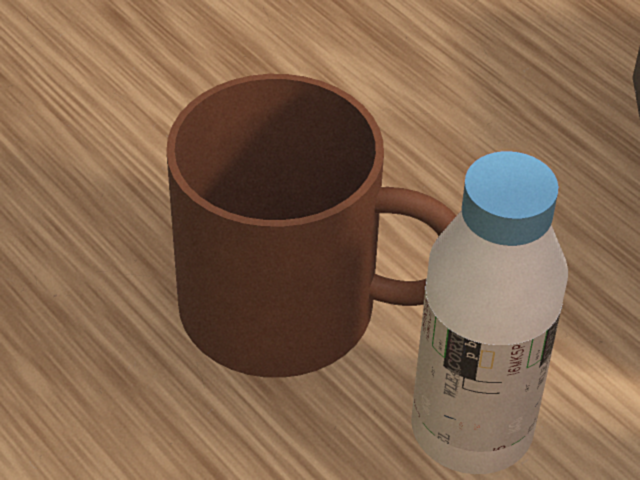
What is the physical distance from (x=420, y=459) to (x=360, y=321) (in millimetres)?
62

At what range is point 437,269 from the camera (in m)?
0.51

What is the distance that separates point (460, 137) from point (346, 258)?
0.15 metres

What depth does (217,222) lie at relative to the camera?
0.54 meters

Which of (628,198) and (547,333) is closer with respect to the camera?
(547,333)

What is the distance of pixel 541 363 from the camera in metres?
0.53

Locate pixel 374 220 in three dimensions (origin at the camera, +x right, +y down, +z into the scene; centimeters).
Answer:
(2.0, -0.7, 57.1)

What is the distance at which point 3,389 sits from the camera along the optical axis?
595mm

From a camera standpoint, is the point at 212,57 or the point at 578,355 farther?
the point at 212,57

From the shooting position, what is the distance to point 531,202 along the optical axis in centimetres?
48.6

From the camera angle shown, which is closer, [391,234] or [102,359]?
[102,359]

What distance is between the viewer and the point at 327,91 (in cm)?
58.5

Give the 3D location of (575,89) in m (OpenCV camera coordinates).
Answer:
(0.120, -0.071, 0.717)

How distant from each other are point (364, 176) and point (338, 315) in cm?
5.5

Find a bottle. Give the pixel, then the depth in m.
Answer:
(490, 317), 0.505 m

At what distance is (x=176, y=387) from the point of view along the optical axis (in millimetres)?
597

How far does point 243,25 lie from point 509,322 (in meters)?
0.29

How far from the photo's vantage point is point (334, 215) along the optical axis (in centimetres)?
54.1
